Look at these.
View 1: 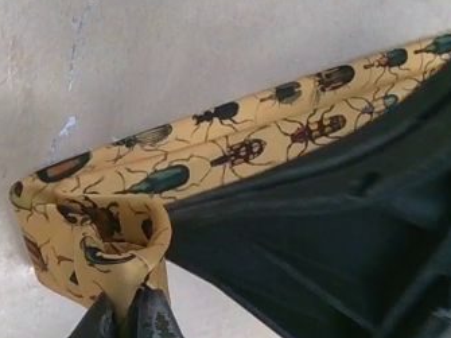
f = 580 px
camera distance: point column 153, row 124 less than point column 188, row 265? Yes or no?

No

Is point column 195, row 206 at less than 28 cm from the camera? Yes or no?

Yes

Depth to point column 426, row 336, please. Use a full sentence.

Seen from the camera, point column 426, row 336 lies at a depth of 14.6 cm.

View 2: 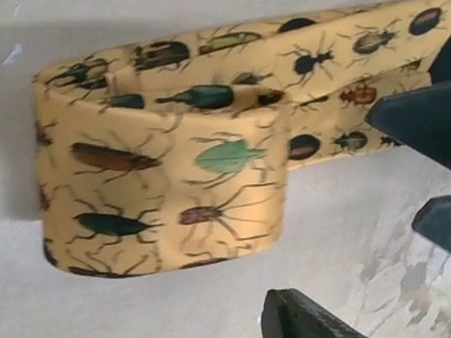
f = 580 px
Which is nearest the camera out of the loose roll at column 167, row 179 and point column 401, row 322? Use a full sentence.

Comparing the loose roll at column 167, row 179 and point column 401, row 322, the smaller distance from the camera belongs to the loose roll at column 167, row 179.

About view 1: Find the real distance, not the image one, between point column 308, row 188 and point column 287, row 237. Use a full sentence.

Between point column 308, row 188 and point column 287, row 237, the distance is 1.8 cm.

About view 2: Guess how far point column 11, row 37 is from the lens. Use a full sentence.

Along the camera's viewing axis, point column 11, row 37 is 19.7 cm out.

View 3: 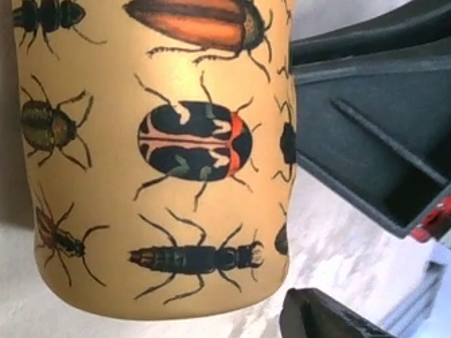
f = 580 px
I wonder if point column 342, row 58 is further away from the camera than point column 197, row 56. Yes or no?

Yes

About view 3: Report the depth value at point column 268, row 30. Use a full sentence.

In camera coordinates, point column 268, row 30 has a depth of 12.2 cm.

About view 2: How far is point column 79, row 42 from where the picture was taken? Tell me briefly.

The depth of point column 79, row 42 is 21.2 cm.

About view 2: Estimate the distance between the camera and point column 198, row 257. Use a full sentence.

The distance from the camera to point column 198, row 257 is 19.7 cm.

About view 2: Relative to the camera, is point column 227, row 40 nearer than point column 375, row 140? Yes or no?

Yes

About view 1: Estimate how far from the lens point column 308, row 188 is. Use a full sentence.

Point column 308, row 188 lies at roughly 16.2 cm from the camera.

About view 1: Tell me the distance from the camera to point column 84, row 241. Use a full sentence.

Point column 84, row 241 lies at roughly 15.3 cm from the camera.

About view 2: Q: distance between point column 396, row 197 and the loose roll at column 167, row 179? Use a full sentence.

The direct distance between point column 396, row 197 and the loose roll at column 167, row 179 works out to 20.2 cm.

